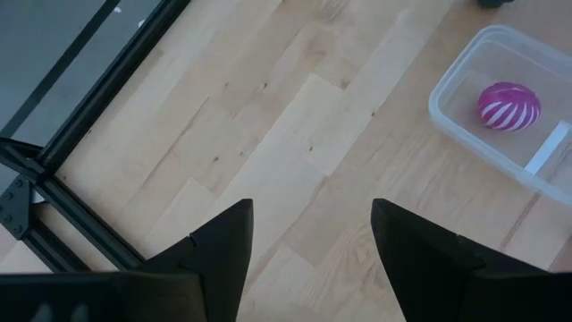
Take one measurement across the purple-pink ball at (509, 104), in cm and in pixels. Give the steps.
Real size ~ 4.9 cm
Opposite edges: (509, 82), (509, 131)
Size in pixels = 131 - 82 = 49 px
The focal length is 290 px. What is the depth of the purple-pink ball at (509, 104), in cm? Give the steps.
Distance = focal length * real size / size in pixels = 290 * 4.9 / 49 = 29.0 cm
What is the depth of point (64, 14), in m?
1.514
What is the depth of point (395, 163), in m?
0.330
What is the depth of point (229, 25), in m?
0.387
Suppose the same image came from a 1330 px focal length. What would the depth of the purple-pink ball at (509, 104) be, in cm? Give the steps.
Distance = focal length * real size / size in pixels = 1330 * 4.9 / 49 = 133.0 cm
